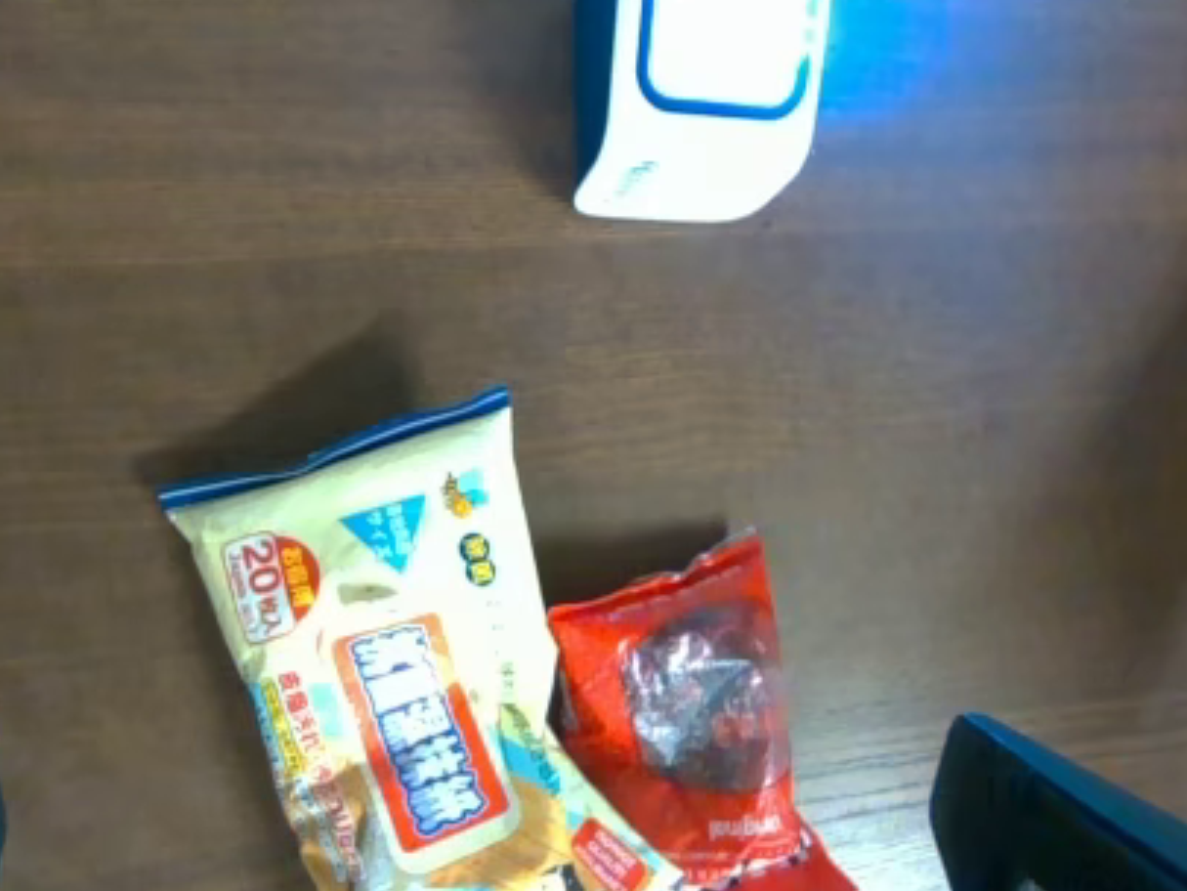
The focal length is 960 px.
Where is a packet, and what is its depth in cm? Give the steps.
Pixel: (476, 857)
Endpoints: (271, 751), (552, 651)
Apparent size = √((552 − 271)² + (751 − 651)²) = 298 px
Physical size ≈ 11.1 cm
Depth = focal length × physical size ÷ apparent size = 960 × 11.1 ÷ 298 = 35.8 cm
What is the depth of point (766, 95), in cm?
37.9
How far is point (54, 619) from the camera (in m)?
0.362
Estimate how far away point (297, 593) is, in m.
0.349
